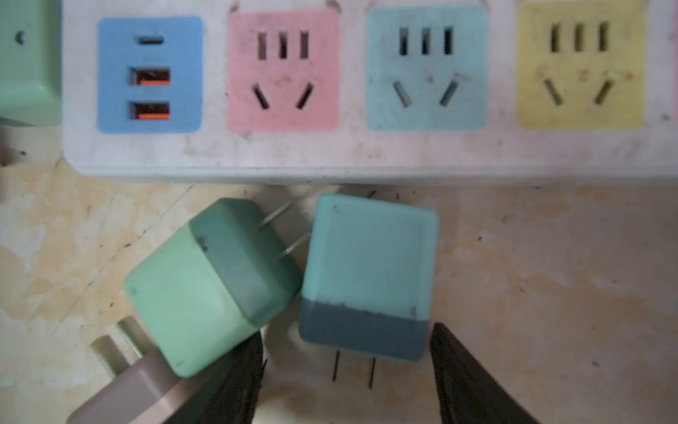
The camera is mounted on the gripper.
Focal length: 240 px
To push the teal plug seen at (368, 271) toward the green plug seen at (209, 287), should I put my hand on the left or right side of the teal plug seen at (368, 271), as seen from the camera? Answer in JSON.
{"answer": "right"}
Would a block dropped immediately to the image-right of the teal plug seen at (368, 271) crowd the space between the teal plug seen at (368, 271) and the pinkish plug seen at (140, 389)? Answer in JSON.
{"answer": "no"}
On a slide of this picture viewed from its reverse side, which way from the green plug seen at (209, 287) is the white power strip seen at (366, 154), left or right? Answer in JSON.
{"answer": "left"}
